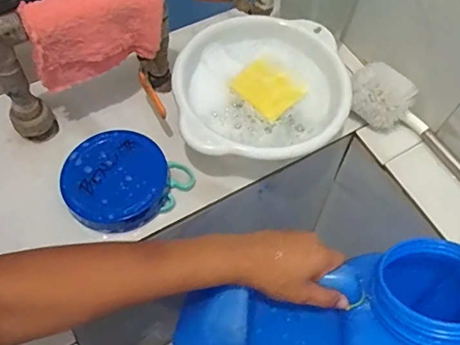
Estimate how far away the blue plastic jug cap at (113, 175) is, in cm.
54.7
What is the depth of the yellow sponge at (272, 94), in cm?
58.2
